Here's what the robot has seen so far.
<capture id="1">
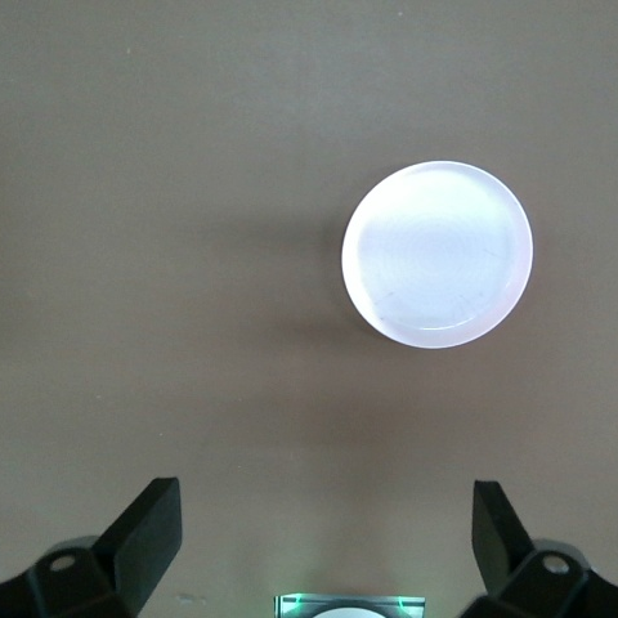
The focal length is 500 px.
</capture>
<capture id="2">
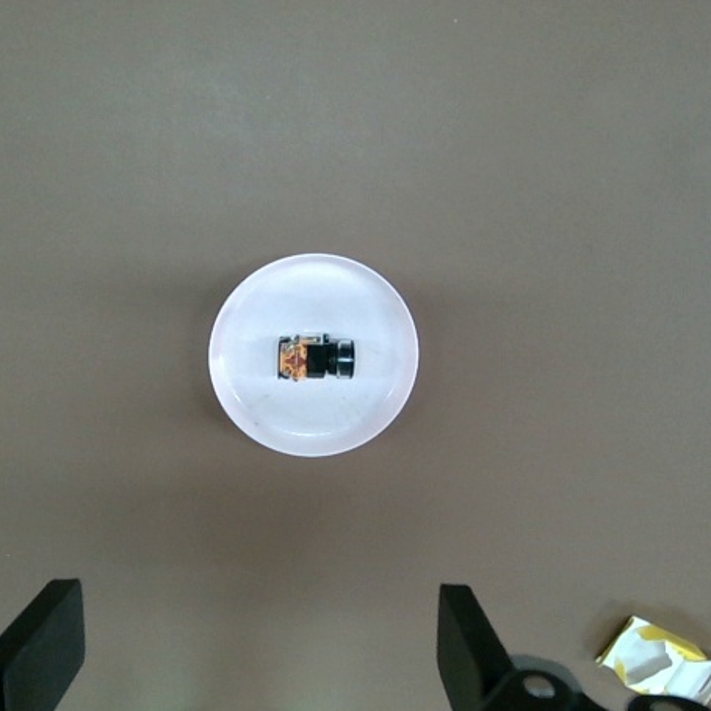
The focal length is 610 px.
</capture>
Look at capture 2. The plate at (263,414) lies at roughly 56 centimetres from the camera.
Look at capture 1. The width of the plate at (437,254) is 19 centimetres.
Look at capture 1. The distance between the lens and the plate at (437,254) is 50 centimetres.
